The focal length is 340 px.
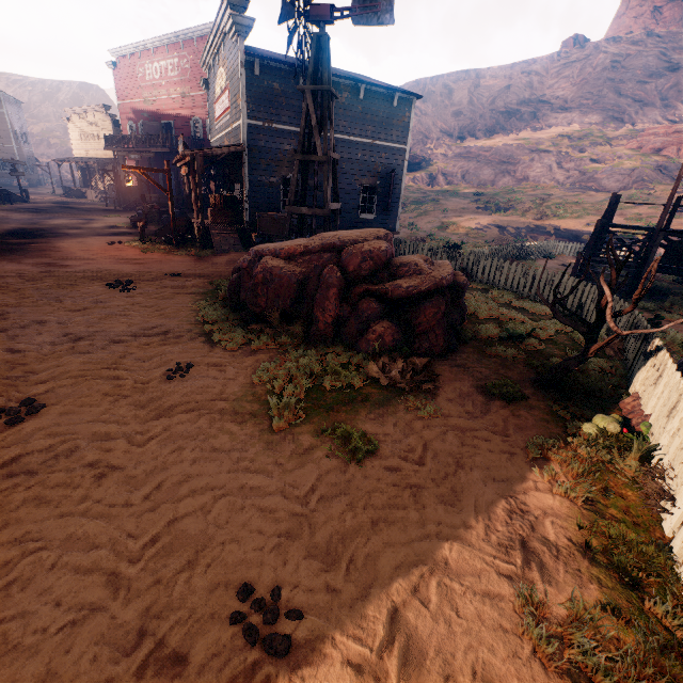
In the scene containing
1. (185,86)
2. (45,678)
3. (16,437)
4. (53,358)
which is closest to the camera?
(45,678)

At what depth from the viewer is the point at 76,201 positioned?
33875mm

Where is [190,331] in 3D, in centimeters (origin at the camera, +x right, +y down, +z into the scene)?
(-301, -20, 680)

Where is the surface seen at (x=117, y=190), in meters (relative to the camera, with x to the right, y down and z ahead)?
(-20.10, -13.58, 30.70)

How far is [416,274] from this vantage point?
656 centimetres

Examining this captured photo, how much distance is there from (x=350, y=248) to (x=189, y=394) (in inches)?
150

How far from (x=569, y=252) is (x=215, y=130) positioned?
77.2 ft

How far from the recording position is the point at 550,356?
6988 mm

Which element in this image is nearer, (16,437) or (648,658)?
(648,658)

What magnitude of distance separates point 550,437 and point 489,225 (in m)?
30.9

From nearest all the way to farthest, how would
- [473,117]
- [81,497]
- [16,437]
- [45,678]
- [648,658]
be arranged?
[45,678] → [648,658] → [81,497] → [16,437] → [473,117]

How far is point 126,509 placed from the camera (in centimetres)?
307

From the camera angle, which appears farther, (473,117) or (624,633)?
(473,117)

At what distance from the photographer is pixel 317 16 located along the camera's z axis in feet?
29.5

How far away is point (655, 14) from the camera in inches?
2411

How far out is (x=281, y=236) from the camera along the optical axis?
45.8ft

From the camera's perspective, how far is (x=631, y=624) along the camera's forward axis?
248 cm

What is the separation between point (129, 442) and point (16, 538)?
1.20 metres

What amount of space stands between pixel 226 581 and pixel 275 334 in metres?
4.70

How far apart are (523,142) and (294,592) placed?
2472 inches

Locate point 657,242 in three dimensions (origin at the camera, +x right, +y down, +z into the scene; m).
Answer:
(10.73, -3.35, 11.58)

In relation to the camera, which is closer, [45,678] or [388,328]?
[45,678]

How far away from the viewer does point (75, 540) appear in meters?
2.78
